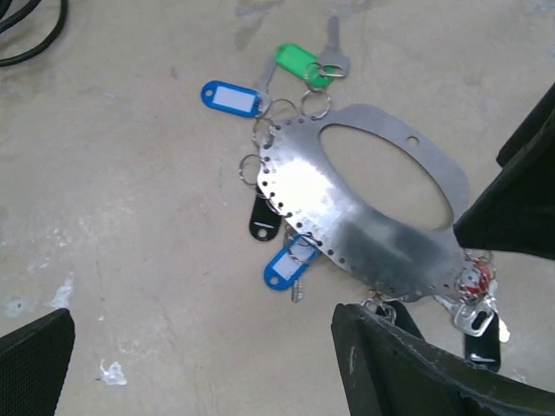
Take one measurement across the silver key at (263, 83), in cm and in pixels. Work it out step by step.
Real size ≈ 3.9 cm
Endpoints: (259, 108), (267, 60)
Size in the image = √((267 − 259)² + (108 − 60)²) = 49 px
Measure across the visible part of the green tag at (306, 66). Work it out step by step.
Real size ≈ 4.8 cm
Endpoints: (278, 48), (330, 81)
Size in the image = √((330 − 278)² + (81 − 48)²) = 62 px
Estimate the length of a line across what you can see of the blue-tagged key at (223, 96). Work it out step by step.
Real size ≈ 4.7 cm
Endpoints: (201, 91), (259, 105)
Size in the image = √((259 − 201)² + (105 − 91)²) = 60 px
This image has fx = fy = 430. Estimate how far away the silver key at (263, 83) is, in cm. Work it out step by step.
Distance from the camera = focal length × real size ÷ size in the image = 430 × 3.9 ÷ 49 = 34.2 cm
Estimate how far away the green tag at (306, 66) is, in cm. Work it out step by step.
Distance from the camera = focal length × real size ÷ size in the image = 430 × 4.8 ÷ 62 = 33.3 cm
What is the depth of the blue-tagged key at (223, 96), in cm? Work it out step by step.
Distance from the camera = focal length × real size ÷ size in the image = 430 × 4.7 ÷ 60 = 33.7 cm
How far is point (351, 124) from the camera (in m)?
0.32
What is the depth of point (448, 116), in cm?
32.1
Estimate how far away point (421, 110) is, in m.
0.32
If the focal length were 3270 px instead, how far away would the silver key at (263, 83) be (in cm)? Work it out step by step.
Distance from the camera = focal length × real size ÷ size in the image = 3270 × 3.9 ÷ 49 = 260.3 cm
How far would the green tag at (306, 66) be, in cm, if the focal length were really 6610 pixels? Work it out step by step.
Distance from the camera = focal length × real size ÷ size in the image = 6610 × 4.8 ÷ 62 = 511.7 cm
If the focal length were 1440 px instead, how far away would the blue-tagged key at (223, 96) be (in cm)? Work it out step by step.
Distance from the camera = focal length × real size ÷ size in the image = 1440 × 4.7 ÷ 60 = 112.8 cm
